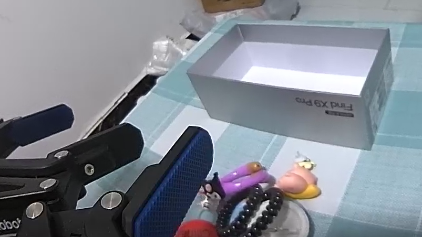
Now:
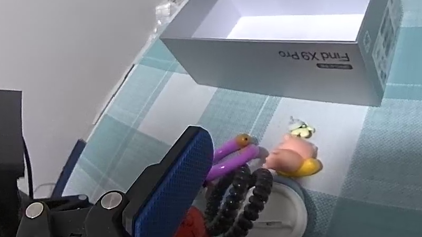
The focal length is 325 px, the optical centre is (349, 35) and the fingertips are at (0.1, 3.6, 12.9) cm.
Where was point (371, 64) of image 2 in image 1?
[368, 115]
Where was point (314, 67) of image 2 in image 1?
[322, 113]
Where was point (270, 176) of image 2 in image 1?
[281, 194]
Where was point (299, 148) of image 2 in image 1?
[304, 175]
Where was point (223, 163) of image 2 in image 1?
[236, 182]
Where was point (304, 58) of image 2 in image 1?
[316, 105]
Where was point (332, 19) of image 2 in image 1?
[336, 77]
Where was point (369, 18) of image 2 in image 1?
[370, 79]
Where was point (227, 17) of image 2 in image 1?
[241, 63]
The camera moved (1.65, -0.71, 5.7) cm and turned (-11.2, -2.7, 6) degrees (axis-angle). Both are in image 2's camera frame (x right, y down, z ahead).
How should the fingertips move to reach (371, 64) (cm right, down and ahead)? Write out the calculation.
Match in image 1: (368, 115)
Lens distortion: too large to triangulate
Depth by eye: about 19.7 cm
Right of the camera = (x - centre x) * depth / focal length = (371 - 349) * 19.7 / 325 = 1.3 cm
Down from the camera = (y - centre y) * depth / focal length = (64 - 35) * 19.7 / 325 = 1.8 cm
Offset = (right, down, depth) - fingertips = (1.3, 1.8, 19.7) - (0.1, 3.6, 12.9) = (1.2, -1.8, 6.8) cm
If I closed now, would that point be between the fingertips? no
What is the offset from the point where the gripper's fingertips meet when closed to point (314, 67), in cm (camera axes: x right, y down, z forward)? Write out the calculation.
Match in image 1: (322, 113)
Lens distortion: small
Corrected for the turn = (322, 113) rotated by (11.2, 2.7, -6) degrees = (343, 50)
Shift in x = 343 - 314 = 29 px
Pixels from centre = 343 - 349 = -6 px
Depth = (focal length * move right - pixels from centre * move ahead) / shift = (325 * 1.65 - (-6) * 5.7) / 29 = (536.25 - (-34.2)) / 29 = 570.45 / 29 = 19.7 cm
Right of the camera = (x - centre x) * depth / focal length = (314 - 349) * 19.7 / 325 = -2.1 cm
Down from the camera = (y - centre y) * depth / focal length = (67 - 35) * 19.7 / 325 = 1.9 cm
Offset = (right, down, depth) - fingertips = (-2.1, 1.9, 19.7) - (0.1, 3.6, 12.9) = (-2.2, -1.7, 6.8) cm
If I closed now, would that point be between the fingertips? no
